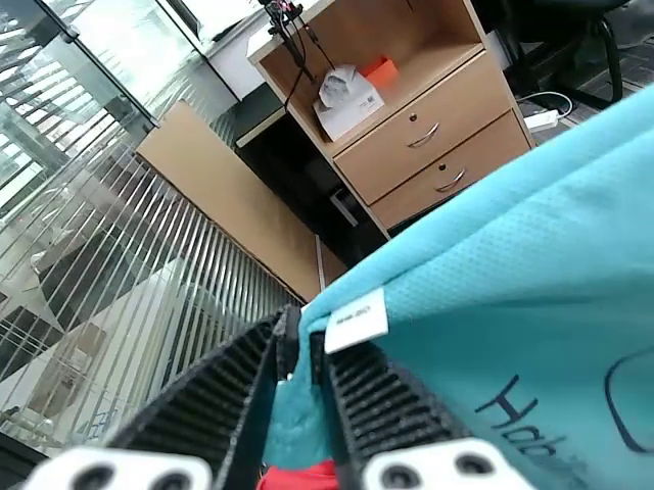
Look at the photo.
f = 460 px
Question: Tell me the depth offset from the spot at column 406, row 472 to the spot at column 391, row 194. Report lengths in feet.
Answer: By about 4.9 ft.

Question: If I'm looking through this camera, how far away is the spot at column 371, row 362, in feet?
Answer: Depth: 0.3 ft.

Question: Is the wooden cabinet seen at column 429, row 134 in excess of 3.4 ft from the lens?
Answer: yes

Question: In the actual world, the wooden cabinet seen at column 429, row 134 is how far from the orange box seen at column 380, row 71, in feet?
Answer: Straight line: 1.0 ft.

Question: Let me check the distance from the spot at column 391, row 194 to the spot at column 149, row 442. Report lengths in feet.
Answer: ~5.0 ft

